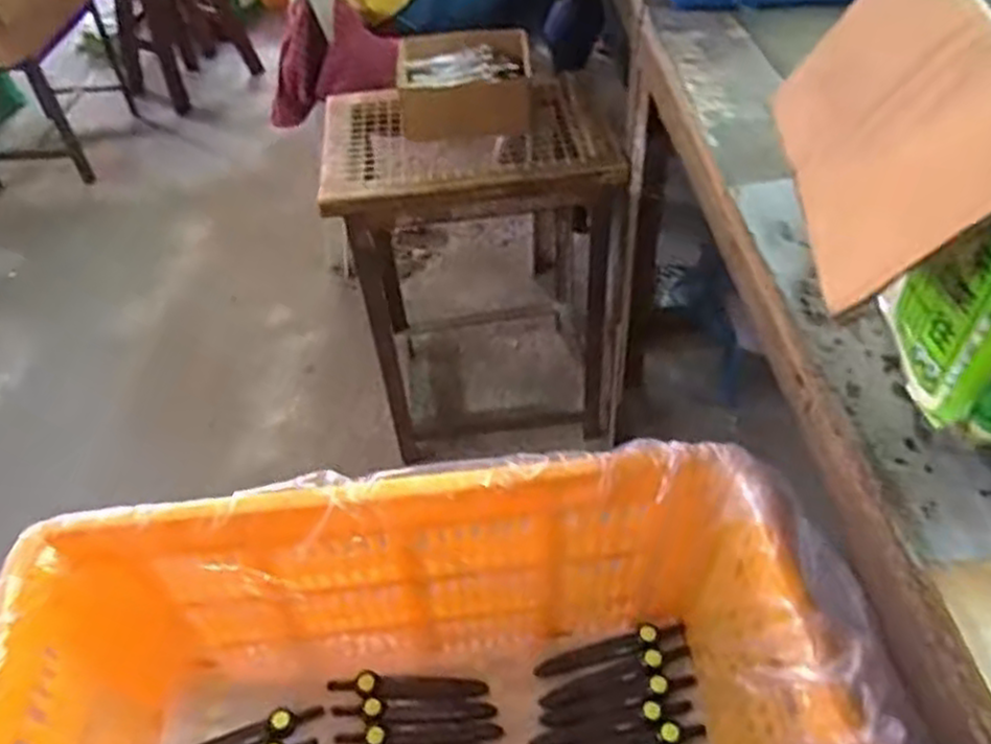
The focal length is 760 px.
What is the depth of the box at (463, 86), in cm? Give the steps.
Edges: (396, 85), (531, 85)
Physical size: about 16.0 cm
Apparent size = 531 - 396 = 135 px
Distance = focal length * physical size / apparent size = 760 * 16.0 / 135 = 90.1 cm
